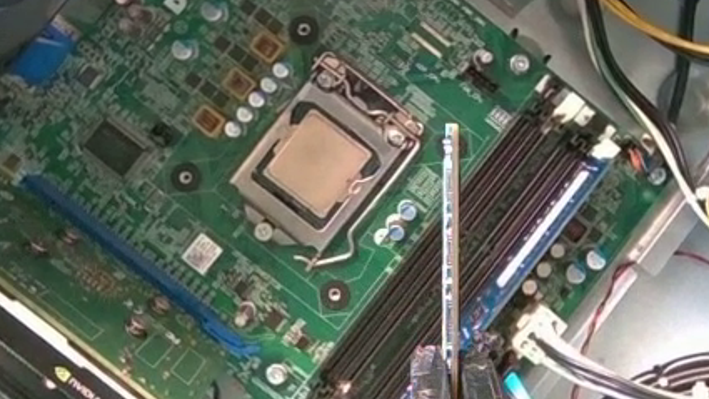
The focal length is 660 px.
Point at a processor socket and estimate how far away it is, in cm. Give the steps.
Pixel: (341, 141)
Edges: (275, 227), (378, 90)
Apparent size = sqrt((378 - 275)**2 + (227 - 90)**2) = 171 px
Physical size ~ 6.7 cm
Distance = focal length * physical size / apparent size = 660 * 6.7 / 171 = 25.9 cm
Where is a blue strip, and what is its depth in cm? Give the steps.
Pixel: (37, 184)
Edges: (27, 175), (251, 355)
Apparent size = sqrt((251 - 27)**2 + (355 - 175)**2) = 287 px
Physical size ~ 11.0 cm
Distance = focal length * physical size / apparent size = 660 * 11.0 / 287 = 25.3 cm
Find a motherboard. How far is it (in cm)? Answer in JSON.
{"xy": [177, 212], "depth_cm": 26.2}
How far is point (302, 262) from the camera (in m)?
0.263
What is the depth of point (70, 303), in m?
0.201
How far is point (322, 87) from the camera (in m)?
0.262
